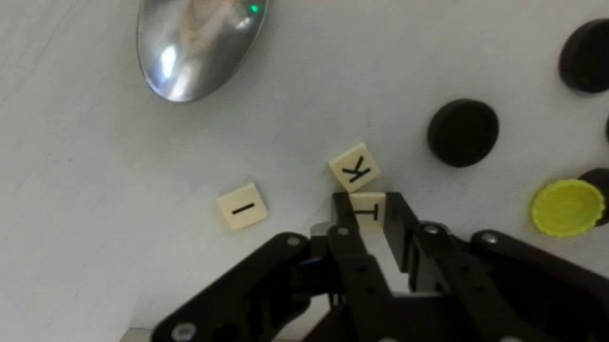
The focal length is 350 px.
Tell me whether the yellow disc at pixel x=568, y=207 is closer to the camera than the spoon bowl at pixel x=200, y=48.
no
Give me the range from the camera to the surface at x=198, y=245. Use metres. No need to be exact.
Close to 0.17 m.
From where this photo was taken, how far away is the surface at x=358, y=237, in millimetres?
It's 124 mm away.
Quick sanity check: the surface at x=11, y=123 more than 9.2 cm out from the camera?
yes
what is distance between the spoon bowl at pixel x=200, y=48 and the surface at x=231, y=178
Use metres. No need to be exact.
0.06 m
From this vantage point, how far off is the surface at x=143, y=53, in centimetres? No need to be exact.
12 cm, roughly.
